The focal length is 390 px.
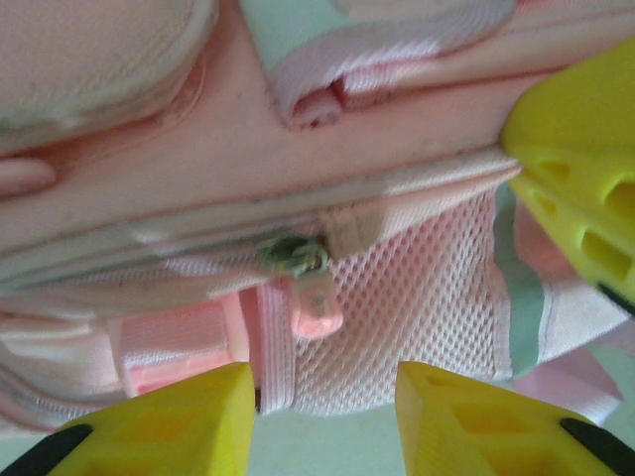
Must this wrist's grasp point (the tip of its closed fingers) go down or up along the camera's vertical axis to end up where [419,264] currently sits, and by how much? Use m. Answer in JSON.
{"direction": "up", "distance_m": 0.027}

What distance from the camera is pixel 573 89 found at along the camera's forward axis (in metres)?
0.07

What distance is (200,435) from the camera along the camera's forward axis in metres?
0.06

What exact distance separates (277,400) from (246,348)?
0.02 metres

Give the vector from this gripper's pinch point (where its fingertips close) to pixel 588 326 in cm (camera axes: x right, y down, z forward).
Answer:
(9.1, -0.4, 3.8)

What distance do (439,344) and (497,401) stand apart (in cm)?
5.0

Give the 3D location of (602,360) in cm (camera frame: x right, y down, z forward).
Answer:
(17.3, 7.5, 23.4)

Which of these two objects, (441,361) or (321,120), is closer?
(321,120)

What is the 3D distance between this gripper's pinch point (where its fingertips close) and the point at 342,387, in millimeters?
27

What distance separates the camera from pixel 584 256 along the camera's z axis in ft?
0.27

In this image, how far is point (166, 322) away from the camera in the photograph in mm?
105

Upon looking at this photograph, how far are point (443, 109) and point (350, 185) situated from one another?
29 mm

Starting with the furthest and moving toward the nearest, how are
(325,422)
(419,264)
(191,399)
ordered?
(325,422), (419,264), (191,399)

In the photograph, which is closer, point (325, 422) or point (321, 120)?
point (321, 120)

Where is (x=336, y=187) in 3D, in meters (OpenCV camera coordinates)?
(0.004, -0.011, 0.087)

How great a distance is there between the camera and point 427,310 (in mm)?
116

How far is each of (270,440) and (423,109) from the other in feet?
0.56

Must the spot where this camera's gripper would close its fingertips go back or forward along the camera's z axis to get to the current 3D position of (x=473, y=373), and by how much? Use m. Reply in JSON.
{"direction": "forward", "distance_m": 0.032}

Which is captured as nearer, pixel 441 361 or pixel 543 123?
pixel 543 123

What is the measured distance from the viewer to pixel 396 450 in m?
0.20

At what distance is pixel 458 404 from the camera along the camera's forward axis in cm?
7.0

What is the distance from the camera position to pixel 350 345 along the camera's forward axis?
11.5 centimetres

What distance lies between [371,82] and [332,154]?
1.8 cm

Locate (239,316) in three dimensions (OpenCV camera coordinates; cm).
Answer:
(-2.1, 2.2, 10.7)

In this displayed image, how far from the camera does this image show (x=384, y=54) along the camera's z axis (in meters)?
0.08

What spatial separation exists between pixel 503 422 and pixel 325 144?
67 mm

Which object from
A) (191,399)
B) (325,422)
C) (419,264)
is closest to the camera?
(191,399)
